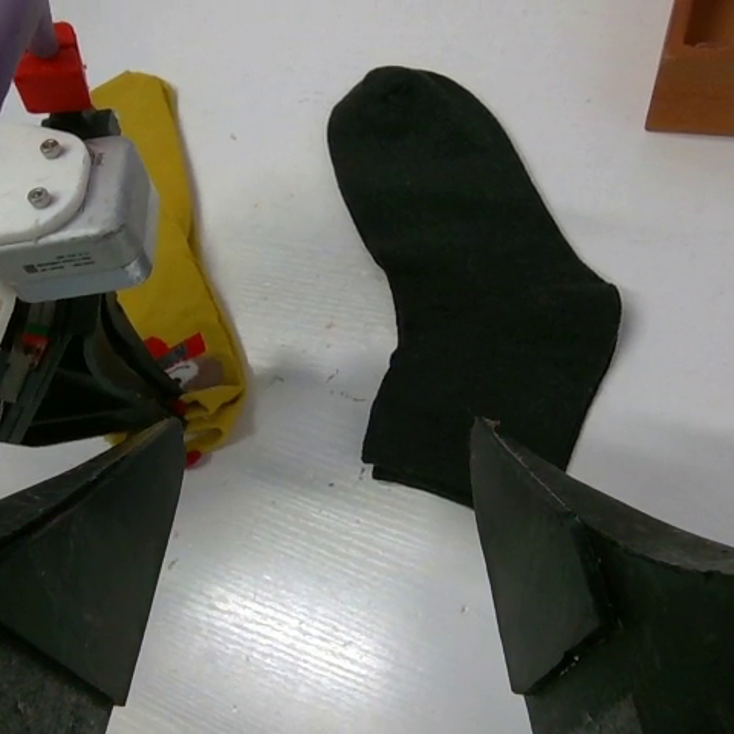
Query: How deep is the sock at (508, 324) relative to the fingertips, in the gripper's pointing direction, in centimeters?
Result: 11.2
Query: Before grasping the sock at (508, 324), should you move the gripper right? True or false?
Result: True.
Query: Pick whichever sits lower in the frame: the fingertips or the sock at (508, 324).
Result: The fingertips.
